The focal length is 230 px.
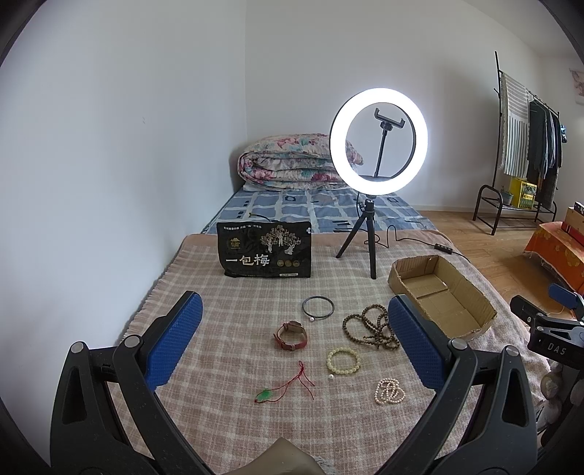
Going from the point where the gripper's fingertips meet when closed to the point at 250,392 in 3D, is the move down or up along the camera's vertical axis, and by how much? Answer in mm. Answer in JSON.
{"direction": "down", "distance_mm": 228}

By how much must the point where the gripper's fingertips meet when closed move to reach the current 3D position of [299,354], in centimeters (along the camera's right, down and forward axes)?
(1.3, 18.8, 23.2)

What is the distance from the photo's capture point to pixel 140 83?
39.0 centimetres

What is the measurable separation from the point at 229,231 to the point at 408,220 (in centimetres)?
78.1

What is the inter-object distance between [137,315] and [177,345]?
0.48 m

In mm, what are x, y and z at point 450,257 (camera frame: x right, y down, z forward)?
(523, 88, 609)

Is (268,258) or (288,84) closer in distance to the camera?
(268,258)

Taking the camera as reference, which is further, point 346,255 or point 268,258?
point 346,255

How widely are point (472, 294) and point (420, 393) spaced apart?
10.77 inches

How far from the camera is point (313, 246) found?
71.1cm

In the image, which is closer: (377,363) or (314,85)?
(377,363)

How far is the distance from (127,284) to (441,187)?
2.34 metres

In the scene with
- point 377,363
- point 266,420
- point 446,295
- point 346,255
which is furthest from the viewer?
point 346,255

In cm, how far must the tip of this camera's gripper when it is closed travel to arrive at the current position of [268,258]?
43.3

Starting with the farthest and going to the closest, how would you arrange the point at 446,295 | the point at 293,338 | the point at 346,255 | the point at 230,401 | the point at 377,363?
the point at 346,255 → the point at 446,295 → the point at 293,338 → the point at 377,363 → the point at 230,401

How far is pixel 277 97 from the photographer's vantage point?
1.51m

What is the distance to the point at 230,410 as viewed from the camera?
0.26 metres

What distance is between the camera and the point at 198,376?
0.31m

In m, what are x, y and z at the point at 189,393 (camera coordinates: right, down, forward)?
(-0.171, 0.272, 0.273)

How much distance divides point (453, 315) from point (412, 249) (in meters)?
0.31

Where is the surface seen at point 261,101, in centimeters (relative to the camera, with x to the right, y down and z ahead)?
(-24.3, -99.7, 152.6)

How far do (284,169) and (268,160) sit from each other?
108 mm

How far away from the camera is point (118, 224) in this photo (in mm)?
396

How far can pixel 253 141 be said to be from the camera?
166.4 centimetres

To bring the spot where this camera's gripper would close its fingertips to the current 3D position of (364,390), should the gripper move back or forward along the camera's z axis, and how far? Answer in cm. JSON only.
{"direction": "forward", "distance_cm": 15.4}

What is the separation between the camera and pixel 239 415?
0.822 feet

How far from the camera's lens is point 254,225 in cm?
53.4
